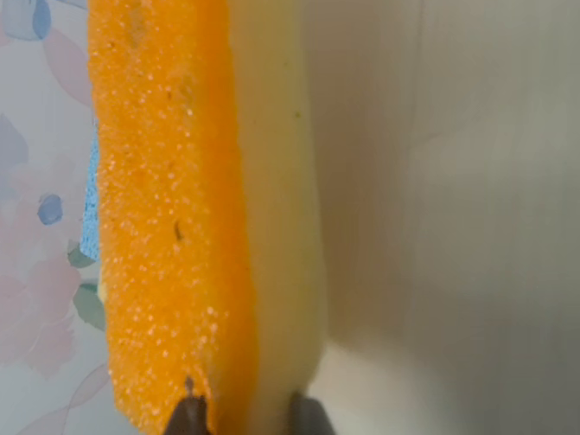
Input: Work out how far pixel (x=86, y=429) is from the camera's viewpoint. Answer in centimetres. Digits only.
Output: 68.6
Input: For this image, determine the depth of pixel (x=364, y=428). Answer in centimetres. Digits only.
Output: 11.8
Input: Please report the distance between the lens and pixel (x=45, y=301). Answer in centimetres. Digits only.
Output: 63.8
